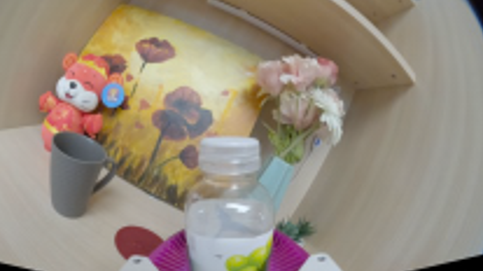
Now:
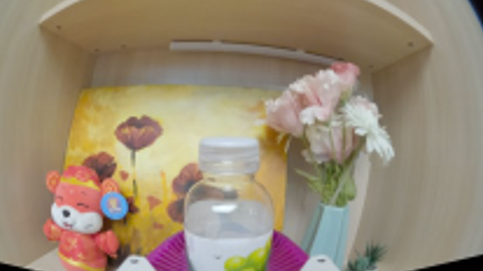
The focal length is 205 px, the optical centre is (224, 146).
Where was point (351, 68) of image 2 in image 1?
[331, 65]
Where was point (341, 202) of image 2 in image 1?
[289, 159]
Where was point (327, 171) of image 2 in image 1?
[286, 131]
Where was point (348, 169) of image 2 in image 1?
[302, 135]
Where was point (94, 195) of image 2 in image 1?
[101, 80]
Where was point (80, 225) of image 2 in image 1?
[79, 99]
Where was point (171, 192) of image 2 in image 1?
[161, 102]
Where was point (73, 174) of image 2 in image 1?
[91, 59]
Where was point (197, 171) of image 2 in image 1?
[188, 94]
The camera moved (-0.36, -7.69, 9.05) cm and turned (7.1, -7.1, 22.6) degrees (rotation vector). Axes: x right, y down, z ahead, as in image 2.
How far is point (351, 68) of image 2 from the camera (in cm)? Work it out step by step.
In image 1: (331, 65)
Lens distortion: too large to triangulate
Depth ≈ 22.7 cm
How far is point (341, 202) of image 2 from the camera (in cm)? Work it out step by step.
In image 1: (289, 159)
Lens distortion: too large to triangulate
Depth ≈ 27.8 cm
